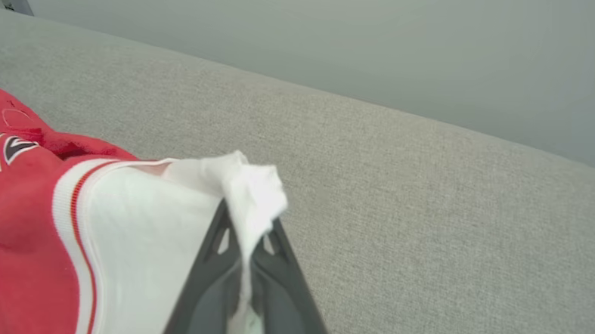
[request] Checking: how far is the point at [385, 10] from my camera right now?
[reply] 50 centimetres
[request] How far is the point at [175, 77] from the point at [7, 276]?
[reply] 28 centimetres
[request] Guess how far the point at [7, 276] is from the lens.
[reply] 16 centimetres
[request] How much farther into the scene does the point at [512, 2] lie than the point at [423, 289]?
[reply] 17 centimetres
